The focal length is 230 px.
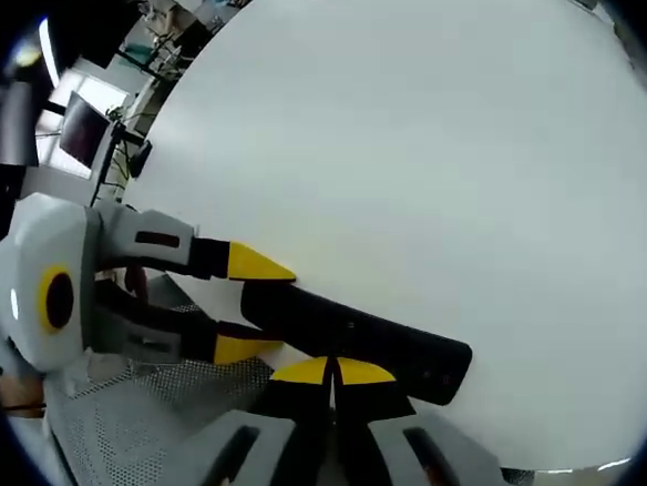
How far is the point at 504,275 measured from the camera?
3.94 inches

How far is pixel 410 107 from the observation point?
14.3cm

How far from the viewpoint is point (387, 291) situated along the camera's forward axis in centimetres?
13.1

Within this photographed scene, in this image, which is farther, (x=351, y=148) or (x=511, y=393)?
(x=351, y=148)

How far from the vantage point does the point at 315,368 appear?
3.59 inches

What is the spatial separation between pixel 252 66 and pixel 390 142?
283 millimetres

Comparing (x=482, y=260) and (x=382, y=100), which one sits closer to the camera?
(x=482, y=260)

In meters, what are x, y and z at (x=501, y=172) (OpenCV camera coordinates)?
(0.108, -0.045, 0.108)

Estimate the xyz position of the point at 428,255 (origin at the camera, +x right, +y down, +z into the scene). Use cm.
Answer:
(5.9, 0.7, 12.4)

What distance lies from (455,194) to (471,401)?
0.408 ft

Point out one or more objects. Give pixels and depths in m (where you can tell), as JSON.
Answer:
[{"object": "table", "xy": [424, 152], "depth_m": 0.134}, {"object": "remote", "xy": [369, 338]}]

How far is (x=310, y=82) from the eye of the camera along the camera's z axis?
0.20m

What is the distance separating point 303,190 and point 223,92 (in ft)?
0.89

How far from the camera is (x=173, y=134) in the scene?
0.36 metres

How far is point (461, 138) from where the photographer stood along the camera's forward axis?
12.3cm

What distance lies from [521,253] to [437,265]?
5.3 cm

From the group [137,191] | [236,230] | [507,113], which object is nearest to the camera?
[507,113]

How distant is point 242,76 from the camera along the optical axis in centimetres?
27.5
